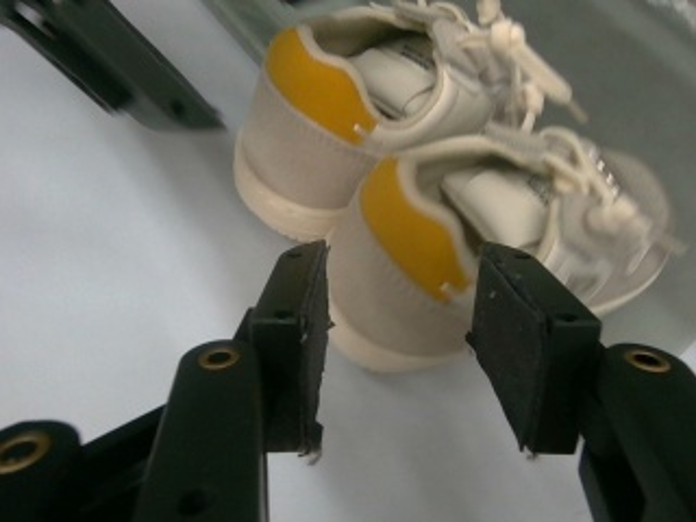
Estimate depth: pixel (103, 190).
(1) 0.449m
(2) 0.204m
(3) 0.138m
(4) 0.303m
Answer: (2)
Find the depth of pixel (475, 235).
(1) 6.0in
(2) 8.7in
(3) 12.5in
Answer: (1)
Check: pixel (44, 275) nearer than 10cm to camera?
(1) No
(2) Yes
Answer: (1)
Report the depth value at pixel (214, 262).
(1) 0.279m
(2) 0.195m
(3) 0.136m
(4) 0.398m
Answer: (2)
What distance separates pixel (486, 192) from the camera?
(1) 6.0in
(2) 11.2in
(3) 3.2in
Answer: (1)
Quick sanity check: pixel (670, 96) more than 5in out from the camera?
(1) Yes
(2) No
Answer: (1)
